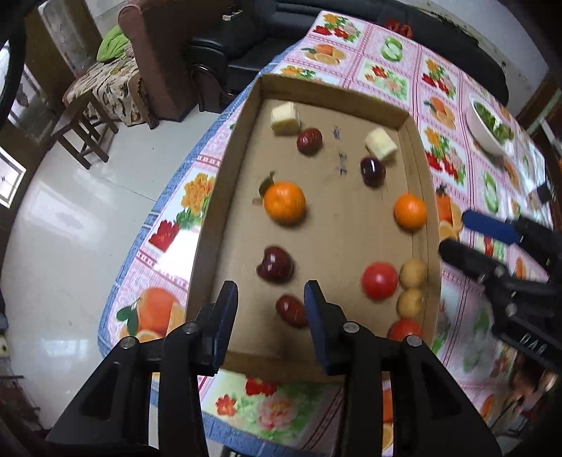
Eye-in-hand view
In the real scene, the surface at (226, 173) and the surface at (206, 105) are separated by 53.2 inches, point to point.
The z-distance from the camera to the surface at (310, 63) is 11.1 inches.
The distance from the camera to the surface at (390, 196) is 8.2 inches.
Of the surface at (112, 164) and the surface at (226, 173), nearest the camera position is the surface at (226, 173).
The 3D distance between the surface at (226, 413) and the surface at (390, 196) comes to 10.8 inches.
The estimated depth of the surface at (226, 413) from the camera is 5.5 inches.
